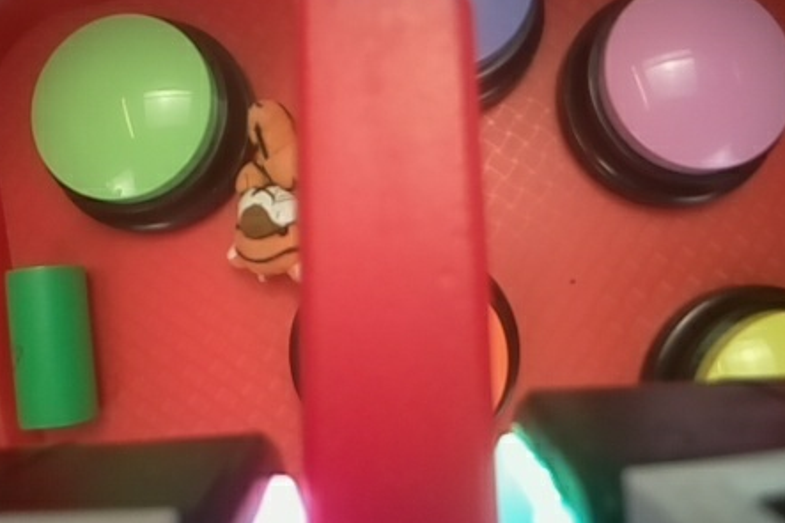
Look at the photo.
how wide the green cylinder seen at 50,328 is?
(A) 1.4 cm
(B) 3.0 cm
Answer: (B)
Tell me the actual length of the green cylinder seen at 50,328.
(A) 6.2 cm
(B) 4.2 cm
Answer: (A)
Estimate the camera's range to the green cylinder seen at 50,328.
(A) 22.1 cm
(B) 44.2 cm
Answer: (A)
